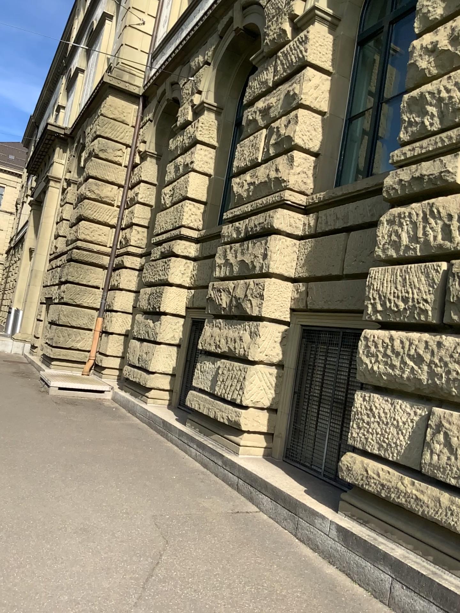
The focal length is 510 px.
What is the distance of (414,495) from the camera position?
134 inches

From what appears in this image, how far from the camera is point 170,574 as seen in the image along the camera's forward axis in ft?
10.6

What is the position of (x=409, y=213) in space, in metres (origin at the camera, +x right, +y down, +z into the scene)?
(1.39, -0.67, 3.92)

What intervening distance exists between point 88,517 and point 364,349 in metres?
2.50

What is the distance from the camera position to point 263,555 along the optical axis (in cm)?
372

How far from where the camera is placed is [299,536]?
4.02 meters

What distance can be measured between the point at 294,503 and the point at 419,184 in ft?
9.31

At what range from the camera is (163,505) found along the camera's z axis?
4297mm

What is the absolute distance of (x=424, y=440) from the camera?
11.3ft

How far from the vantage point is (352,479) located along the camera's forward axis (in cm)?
391

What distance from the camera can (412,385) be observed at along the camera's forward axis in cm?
365

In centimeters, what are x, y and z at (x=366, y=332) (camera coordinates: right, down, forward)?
(109, 26, 406)

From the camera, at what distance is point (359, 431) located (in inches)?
158

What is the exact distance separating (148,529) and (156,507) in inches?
15.9

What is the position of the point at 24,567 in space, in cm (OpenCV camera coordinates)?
(-124, 162, 309)

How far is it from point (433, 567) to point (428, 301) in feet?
5.65
